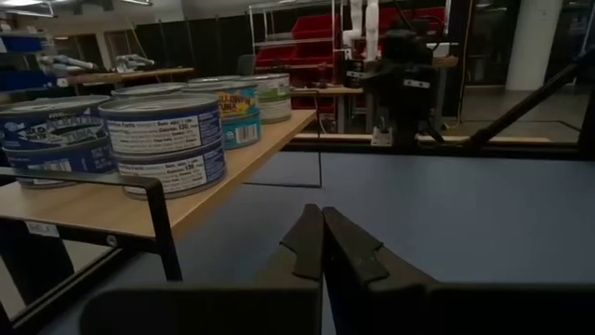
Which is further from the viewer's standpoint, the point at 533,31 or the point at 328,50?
the point at 533,31

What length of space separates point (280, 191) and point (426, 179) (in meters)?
0.28

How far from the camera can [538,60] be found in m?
4.34

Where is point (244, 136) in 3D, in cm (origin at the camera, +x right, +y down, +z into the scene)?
(-6.0, -3.6, 32.7)

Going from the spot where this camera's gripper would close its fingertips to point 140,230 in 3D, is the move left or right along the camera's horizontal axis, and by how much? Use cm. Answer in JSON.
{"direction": "left", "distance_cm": 10.4}

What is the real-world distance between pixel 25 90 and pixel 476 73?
5.87 metres

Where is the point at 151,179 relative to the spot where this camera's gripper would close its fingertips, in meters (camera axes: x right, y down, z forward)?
(-0.091, -0.014, 0.055)

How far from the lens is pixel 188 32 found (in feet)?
14.54

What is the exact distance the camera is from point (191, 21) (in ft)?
14.39

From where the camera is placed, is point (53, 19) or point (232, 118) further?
point (53, 19)

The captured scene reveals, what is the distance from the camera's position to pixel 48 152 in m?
0.23

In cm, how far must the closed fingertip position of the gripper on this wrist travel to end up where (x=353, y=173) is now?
52.6

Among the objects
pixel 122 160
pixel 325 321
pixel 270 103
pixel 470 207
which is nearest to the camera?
pixel 122 160

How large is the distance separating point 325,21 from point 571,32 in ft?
11.44

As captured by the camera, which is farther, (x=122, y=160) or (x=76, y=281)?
(x=76, y=281)

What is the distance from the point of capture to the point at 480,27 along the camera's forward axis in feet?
14.44

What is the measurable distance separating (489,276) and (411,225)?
12.0cm

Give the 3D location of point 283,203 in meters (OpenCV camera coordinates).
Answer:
(-0.028, 0.057, 0.519)

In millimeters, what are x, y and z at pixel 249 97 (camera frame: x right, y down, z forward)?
(-53, -78, 322)

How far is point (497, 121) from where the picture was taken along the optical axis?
2.152 feet

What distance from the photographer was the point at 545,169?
59.1cm

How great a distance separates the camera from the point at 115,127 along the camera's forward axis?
0.656 ft

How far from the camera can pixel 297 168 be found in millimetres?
672

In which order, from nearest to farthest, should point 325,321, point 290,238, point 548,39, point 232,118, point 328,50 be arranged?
point 290,238 → point 325,321 → point 232,118 → point 328,50 → point 548,39

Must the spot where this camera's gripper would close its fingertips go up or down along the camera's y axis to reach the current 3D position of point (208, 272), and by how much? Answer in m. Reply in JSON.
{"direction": "down", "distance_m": 0.104}

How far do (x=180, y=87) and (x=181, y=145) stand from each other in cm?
18.7

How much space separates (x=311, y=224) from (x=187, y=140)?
5.86 inches
